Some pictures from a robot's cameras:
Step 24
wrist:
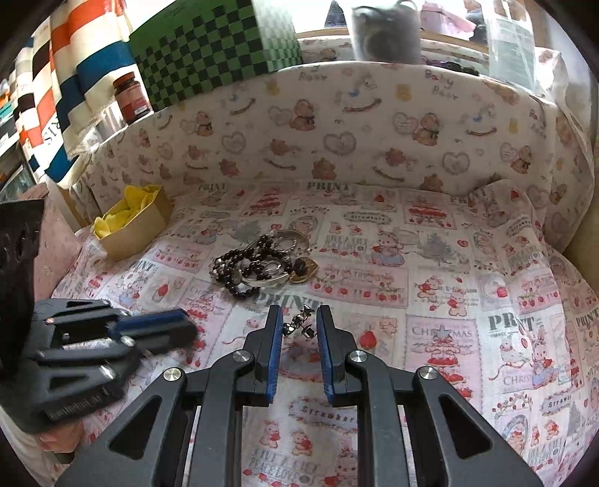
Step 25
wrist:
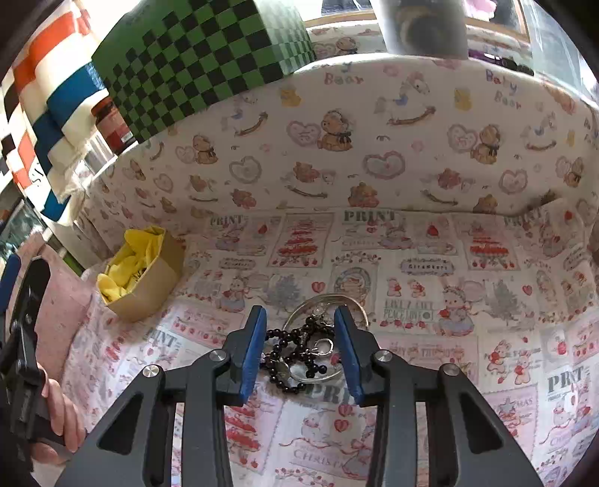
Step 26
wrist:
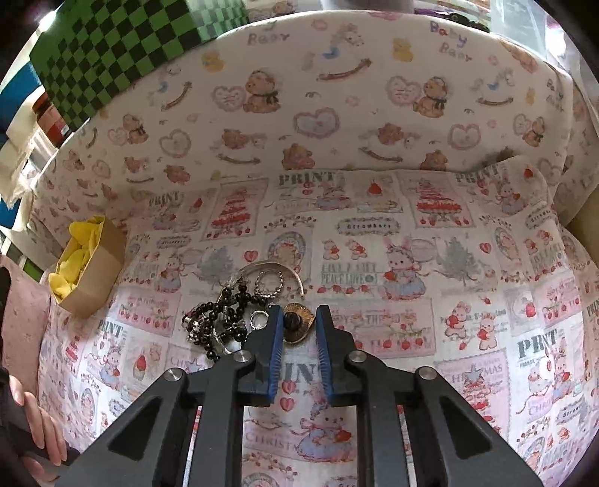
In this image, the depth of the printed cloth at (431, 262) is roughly 135 mm.
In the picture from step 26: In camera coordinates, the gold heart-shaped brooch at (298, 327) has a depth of 127 mm.
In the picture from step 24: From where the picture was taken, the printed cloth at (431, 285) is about 147 mm away.
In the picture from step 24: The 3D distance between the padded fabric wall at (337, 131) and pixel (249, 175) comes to 136 mm.
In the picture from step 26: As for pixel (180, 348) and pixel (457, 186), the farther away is pixel (457, 186).
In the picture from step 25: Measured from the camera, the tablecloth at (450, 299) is 135 mm away.
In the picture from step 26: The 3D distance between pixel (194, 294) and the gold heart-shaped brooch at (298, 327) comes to 84 mm.
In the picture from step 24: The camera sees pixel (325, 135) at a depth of 226 mm.
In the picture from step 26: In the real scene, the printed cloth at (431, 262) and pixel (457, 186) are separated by 94 mm, point to point.
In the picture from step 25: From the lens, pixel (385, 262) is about 172 mm away.
